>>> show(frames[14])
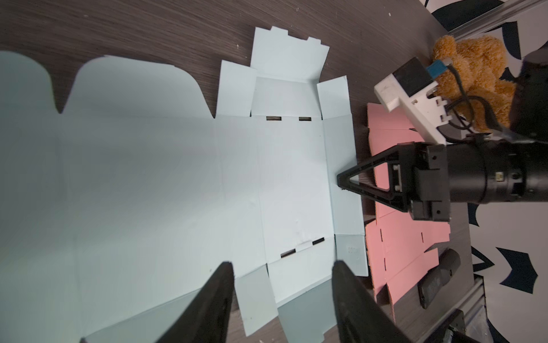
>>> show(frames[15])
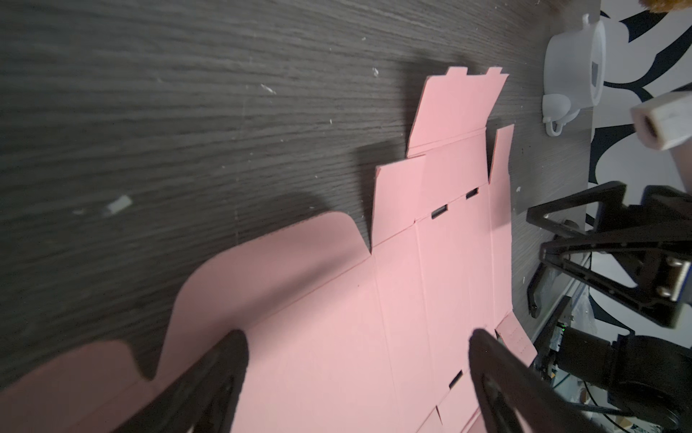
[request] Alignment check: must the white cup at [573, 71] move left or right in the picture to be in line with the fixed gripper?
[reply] Left.
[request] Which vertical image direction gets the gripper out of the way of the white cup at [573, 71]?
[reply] Down.
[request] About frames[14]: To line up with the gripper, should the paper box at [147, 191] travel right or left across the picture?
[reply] Right.
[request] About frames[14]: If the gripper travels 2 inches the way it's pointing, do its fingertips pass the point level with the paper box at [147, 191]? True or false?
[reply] False.
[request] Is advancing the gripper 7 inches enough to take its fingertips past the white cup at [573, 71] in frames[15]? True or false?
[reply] False.
